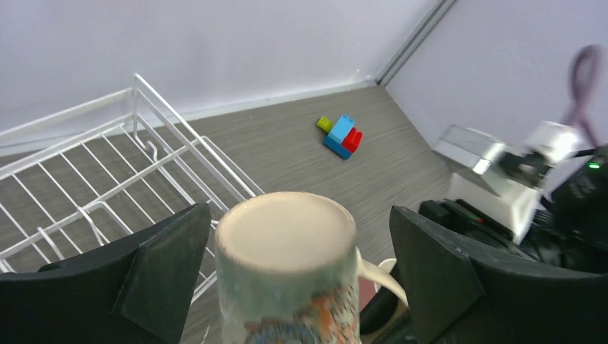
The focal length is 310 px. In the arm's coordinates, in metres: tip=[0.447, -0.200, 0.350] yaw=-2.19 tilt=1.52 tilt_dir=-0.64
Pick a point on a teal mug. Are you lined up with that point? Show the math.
Teal mug: pixel (292, 264)
Spot straight below the gripper: (292, 216)
Error right in the image ≈ -0.002 m
Error up in the image ≈ -0.027 m
Image right, in the arm's axes = (cos(yaw), sin(yaw)) = (cos(-2.19), sin(-2.19)) = (-0.580, -0.814)
Image up, in the arm's axes = (-sin(yaw), cos(yaw)) = (0.814, -0.580)
Move = error right * image right + error up * image up = -0.002 * (-0.580, -0.814) + (-0.027) * (0.814, -0.580) = (-0.021, 0.017) m
New position = tip + move = (0.447, -0.200) + (-0.021, 0.017) = (0.426, -0.183) m
Length of the move = sqrt((-0.021)^2 + 0.017^2) = 0.027 m
Lined up (within 0.02 m)? 0.027 >= 0.02, so no
